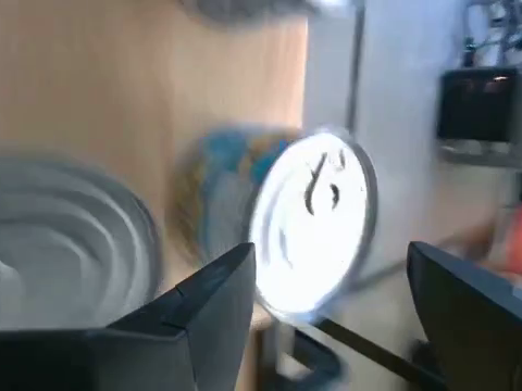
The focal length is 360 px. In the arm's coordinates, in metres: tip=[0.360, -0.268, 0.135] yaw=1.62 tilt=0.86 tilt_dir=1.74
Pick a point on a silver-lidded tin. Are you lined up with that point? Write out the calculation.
Silver-lidded tin: at (313, 222)
Spot straight below the gripper: (225, 217)
Offset right in the image ≈ 0.028 m
Offset up in the image ≈ -0.003 m
Image right, in the arm's axes = (cos(yaw), sin(yaw)) = (cos(1.62), sin(1.62)) = (-0.049, 0.999)
Image up, in the arm's axes = (-sin(yaw), cos(yaw)) = (-0.999, -0.049)
Move = offset right × image right + offset up × image up = 0.028 × (-0.049, 0.999) + (-0.003) × (-0.999, -0.049) = (0.002, 0.028) m
Target = tip + move = (0.360, -0.268) + (0.002, 0.028) = (0.362, -0.240) m
Distance to move = √(0.002² + 0.028²) = 0.028 m
Lined up (within 0.02 m)? 0.028 ≥ 0.02, so no
